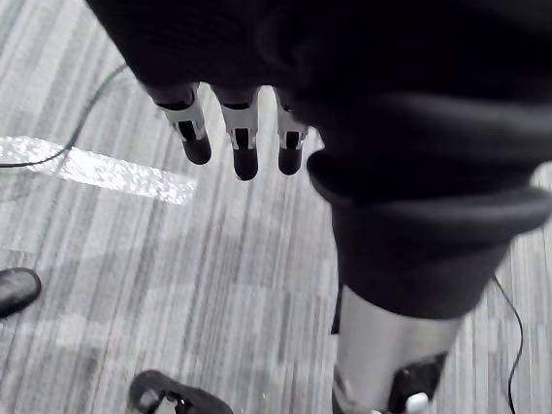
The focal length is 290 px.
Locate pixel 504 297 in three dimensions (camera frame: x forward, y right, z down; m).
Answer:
(0.764, 0.599, 0.236)

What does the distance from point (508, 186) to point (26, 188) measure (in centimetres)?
59.4

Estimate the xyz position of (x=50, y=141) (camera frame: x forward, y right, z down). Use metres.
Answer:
(0.483, -0.364, -0.106)

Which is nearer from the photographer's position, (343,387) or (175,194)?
(343,387)

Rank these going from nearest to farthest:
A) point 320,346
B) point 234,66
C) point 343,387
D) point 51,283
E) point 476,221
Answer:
point 476,221, point 234,66, point 343,387, point 51,283, point 320,346

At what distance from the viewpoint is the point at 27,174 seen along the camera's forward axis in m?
0.467

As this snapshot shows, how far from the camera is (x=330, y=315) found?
584 mm

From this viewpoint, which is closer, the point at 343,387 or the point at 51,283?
the point at 343,387

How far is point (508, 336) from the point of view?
0.752 metres

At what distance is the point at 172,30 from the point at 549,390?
1.164 metres

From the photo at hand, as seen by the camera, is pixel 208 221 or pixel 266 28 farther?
pixel 208 221

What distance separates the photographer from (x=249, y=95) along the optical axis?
14.1cm

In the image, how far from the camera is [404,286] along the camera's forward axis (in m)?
0.077

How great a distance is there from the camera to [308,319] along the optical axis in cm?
56.6

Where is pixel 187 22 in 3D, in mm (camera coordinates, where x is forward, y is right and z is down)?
(79, -23, -49)

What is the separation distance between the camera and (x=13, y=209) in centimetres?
45.4

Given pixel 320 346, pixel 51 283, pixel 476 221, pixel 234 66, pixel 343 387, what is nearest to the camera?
pixel 476 221

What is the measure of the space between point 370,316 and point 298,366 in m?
0.530

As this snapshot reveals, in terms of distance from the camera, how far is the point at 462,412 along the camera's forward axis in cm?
67.2

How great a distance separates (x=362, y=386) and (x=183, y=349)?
46.1 centimetres

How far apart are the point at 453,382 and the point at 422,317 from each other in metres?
0.792

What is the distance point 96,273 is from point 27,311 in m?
0.099

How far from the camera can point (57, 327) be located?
44.4 cm
